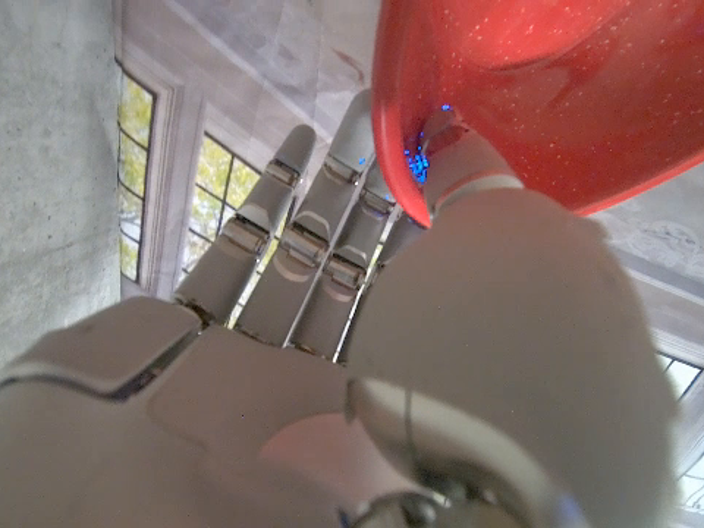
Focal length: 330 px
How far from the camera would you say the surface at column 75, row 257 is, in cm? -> 62.5 cm
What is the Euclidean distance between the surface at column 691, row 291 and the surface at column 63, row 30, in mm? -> 1048 mm
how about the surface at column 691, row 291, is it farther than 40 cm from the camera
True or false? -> True
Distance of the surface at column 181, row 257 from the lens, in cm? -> 55.4 cm
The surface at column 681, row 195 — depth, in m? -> 0.533 m
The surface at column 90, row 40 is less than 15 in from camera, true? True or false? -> False
